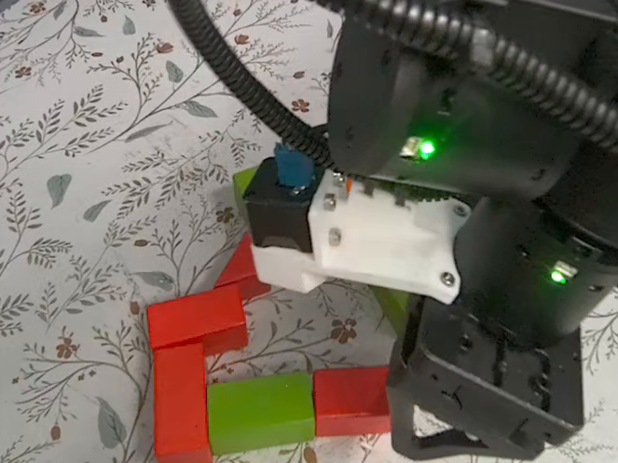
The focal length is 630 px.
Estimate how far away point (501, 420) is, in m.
0.231
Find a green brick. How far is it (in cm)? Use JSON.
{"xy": [259, 414], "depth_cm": 35.8}
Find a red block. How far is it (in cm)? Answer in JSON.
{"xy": [346, 390], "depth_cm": 37.0}
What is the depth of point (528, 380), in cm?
22.9
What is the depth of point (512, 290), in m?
0.229
